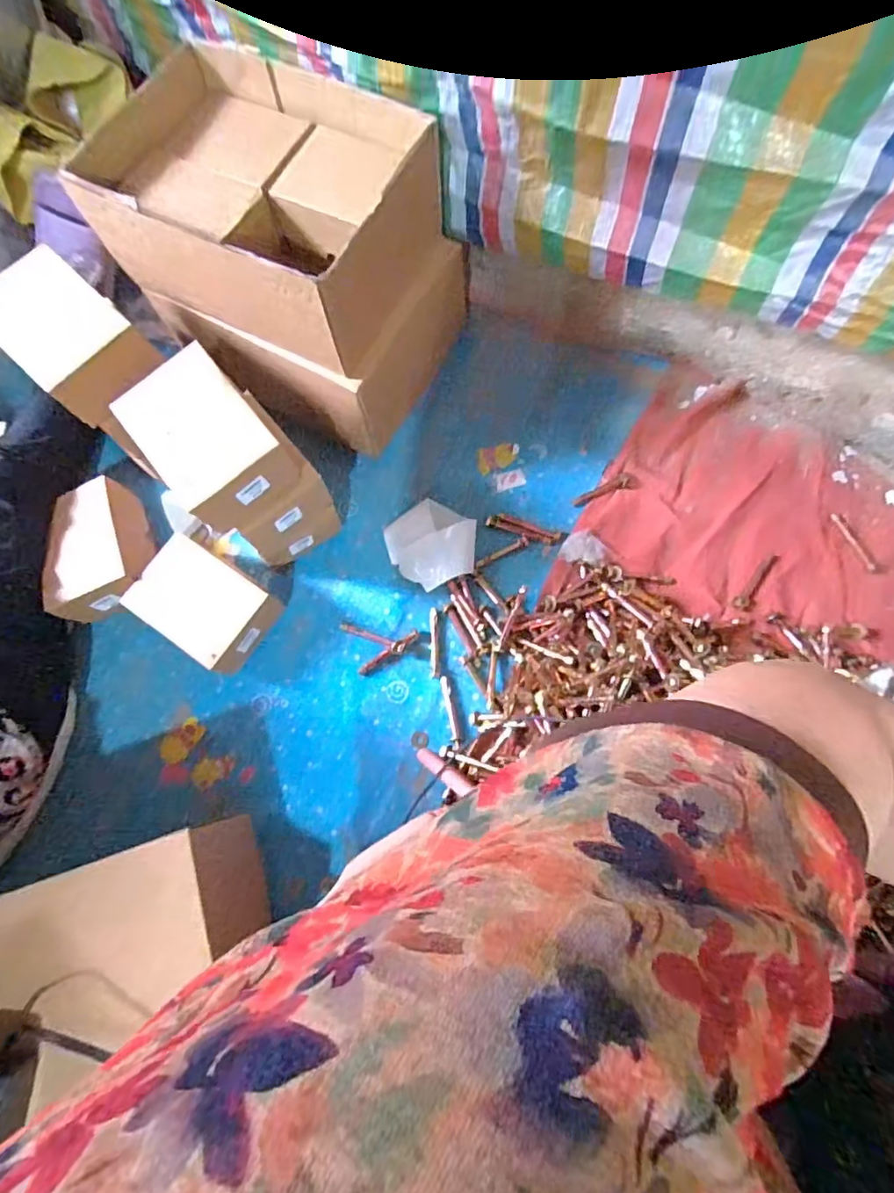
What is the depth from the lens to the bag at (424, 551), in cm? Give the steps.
Edges: (427, 498), (427, 593)
Actual span across the view ≈ 15.7 cm
Span in the image = 593 - 498 = 95 px
Focal length ≈ 540 px
Depth = focal length * actual span / span in the image = 540 * 15.7 / 95 = 89.2 cm
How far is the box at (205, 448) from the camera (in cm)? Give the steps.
Edges: (151, 372), (265, 509)
Actual span across the view ≈ 22.5 cm
Span in the image = sqrt((265 - 151)^2 + (509 - 372)^2) = 178 px
Depth = focal length * actual span / span in the image = 540 * 22.5 / 178 = 68.3 cm
